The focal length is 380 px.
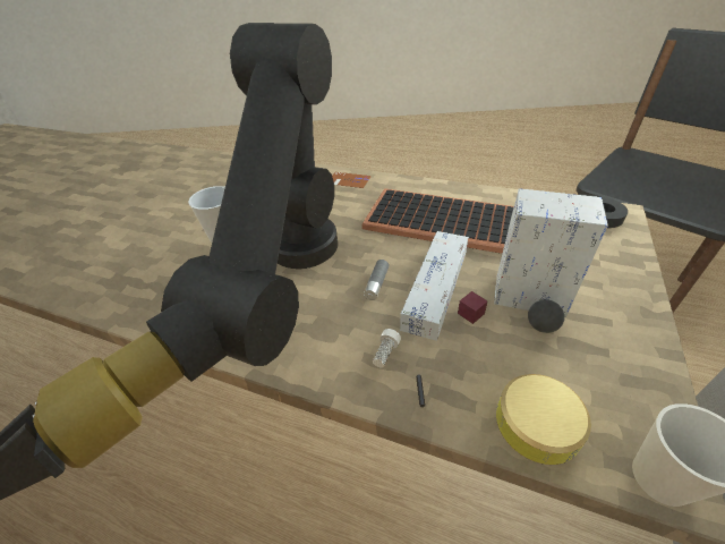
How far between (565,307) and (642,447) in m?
0.189

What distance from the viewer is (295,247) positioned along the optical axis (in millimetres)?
602

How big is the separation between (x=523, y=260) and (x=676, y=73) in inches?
51.25

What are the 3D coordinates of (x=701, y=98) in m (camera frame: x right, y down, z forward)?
(1.103, -0.565, 1.233)

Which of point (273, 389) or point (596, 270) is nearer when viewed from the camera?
point (273, 389)

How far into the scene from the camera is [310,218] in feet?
1.817

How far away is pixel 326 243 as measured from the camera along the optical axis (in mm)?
608

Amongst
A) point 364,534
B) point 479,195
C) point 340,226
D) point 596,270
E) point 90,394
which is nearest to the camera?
point 90,394

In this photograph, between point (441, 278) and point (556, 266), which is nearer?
point (556, 266)

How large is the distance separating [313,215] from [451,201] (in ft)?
0.943

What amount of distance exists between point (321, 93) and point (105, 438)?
1.451 feet

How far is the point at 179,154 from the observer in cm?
97.6

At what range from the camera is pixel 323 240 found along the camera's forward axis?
0.611 meters

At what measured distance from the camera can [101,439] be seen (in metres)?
0.269

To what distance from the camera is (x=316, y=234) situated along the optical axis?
2.011ft

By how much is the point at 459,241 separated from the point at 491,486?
790 mm

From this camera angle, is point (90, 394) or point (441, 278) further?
point (441, 278)

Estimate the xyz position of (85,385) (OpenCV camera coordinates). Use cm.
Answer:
(-20.1, 8.3, 27.5)

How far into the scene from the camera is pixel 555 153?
244.1 cm

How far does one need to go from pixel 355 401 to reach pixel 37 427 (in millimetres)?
281

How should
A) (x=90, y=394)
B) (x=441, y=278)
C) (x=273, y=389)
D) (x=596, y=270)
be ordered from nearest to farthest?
1. (x=90, y=394)
2. (x=273, y=389)
3. (x=441, y=278)
4. (x=596, y=270)

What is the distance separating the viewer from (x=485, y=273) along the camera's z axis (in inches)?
22.98

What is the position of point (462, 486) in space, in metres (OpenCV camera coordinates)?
(0.272, 0.583, 1.030)
